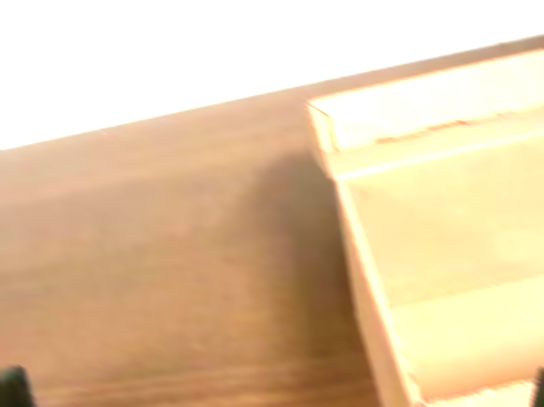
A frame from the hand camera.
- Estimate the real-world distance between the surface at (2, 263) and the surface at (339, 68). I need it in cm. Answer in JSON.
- {"value_cm": 40.3}
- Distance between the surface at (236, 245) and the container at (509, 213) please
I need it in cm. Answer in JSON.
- {"value_cm": 19.7}
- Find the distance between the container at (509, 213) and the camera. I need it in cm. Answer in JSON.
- {"value_cm": 27.9}
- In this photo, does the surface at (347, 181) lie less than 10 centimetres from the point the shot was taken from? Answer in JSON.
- {"value": false}
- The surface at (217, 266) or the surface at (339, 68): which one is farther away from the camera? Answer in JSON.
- {"value": "surface at (339, 68)"}
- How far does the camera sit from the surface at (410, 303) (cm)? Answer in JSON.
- {"value_cm": 31.3}
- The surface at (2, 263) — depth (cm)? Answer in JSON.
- {"value_cm": 45.0}
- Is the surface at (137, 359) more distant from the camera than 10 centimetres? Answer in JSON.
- {"value": true}
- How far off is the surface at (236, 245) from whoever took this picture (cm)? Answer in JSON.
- {"value_cm": 39.7}
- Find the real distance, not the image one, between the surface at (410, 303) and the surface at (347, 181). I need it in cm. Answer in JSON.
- {"value_cm": 10.0}
